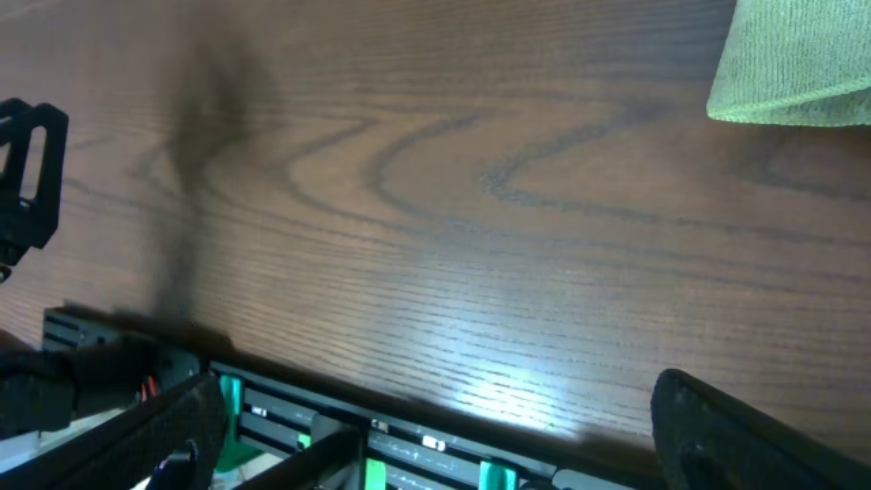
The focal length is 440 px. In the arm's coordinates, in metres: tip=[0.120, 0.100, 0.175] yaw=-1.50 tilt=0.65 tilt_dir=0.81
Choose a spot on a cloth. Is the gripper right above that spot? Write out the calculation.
Cloth: pixel (794, 72)
Spot straight below the gripper: (578, 313)
Gap right in the image ≈ 0.098 m
Gap up in the image ≈ 0.113 m
Image right, in the arm's axes = (cos(yaw), sin(yaw)) = (cos(-1.50), sin(-1.50)) = (0.071, -0.997)
Image up, in the arm's axes = (-sin(yaw), cos(yaw)) = (0.997, 0.071)
Move = gap right × image right + gap up × image up = 0.098 × (0.071, -0.997) + 0.113 × (0.997, 0.071) = (0.120, -0.090) m
New position = tip + move = (0.120, 0.100) + (0.120, -0.090) = (0.240, 0.010) m
Length of the move = √(0.120² + (-0.090)²) = 0.150 m
Lined up (within 0.02 m)? 0.150 ≥ 0.02, so no
